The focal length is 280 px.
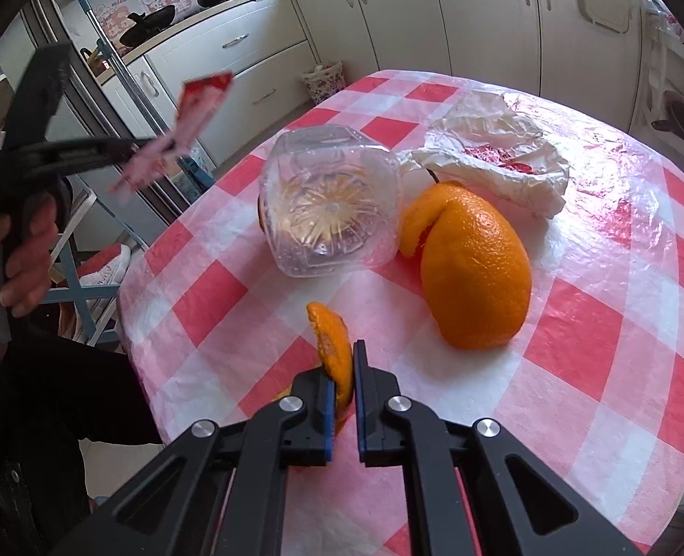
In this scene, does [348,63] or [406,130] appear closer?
[406,130]

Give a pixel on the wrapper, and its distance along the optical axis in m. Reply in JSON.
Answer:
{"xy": [193, 106], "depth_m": 0.182}

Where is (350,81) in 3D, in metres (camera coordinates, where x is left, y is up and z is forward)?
(-0.040, 1.029, 1.223)

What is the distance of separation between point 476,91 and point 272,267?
0.797ft

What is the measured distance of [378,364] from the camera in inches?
5.43

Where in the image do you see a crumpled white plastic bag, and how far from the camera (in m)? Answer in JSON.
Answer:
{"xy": [492, 152], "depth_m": 0.199}

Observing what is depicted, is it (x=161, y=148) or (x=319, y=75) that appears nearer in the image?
(x=161, y=148)

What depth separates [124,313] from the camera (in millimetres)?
217

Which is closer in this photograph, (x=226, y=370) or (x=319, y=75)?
(x=226, y=370)

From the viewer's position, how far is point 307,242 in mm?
119

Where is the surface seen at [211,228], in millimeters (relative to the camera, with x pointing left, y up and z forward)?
(124, 47, 244)

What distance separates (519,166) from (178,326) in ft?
0.96

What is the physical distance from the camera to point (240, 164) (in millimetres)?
301

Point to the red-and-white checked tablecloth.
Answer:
(597,321)

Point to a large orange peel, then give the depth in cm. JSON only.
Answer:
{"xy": [475, 267], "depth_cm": 11.6}

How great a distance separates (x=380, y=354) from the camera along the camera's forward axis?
0.14 meters

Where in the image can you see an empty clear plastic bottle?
(331, 213)

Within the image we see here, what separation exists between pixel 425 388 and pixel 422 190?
130 mm

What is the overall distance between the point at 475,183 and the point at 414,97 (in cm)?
20.6

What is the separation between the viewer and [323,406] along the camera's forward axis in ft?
0.26

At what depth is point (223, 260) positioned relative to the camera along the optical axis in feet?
0.70

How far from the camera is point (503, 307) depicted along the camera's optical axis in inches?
4.34
